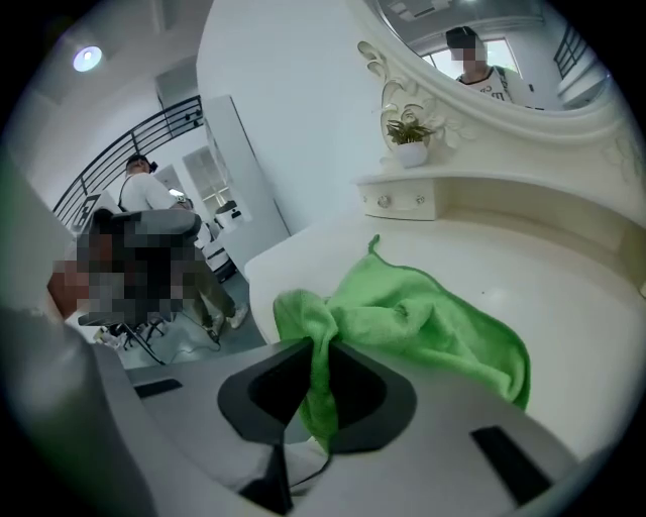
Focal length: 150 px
Prompt: Which one is closer to the lens, the point at (259, 186) or the cloth at (435, 323), in this image?
Response: cloth at (435, 323)

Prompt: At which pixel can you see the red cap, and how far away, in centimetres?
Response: red cap not visible

Prompt: Distance of the point at (394, 180) from the lens, in centimetres? A rough figure will do. Number only.
Response: 24

Prompt: Depth of the point at (455, 213) from the viewer, in centimetres? A rough figure will do. Number only.
Response: 23

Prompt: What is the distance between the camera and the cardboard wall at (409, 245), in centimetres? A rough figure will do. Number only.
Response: can't see any cardboard wall

